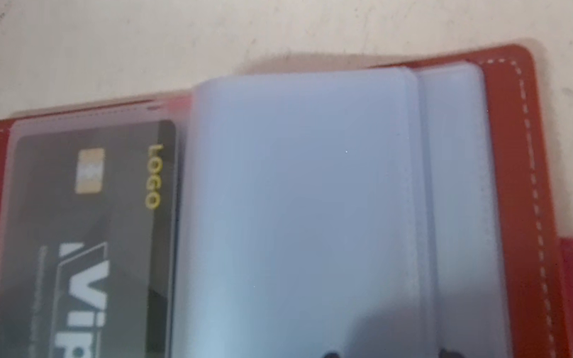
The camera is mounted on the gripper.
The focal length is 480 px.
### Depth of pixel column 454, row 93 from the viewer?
~10.2cm.

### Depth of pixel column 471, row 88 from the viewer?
~10.1cm.

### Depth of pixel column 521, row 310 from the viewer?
~9.5cm.

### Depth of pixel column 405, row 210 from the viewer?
~9.8cm.

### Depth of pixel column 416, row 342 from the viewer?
~9.5cm.

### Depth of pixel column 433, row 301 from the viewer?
~9.7cm.

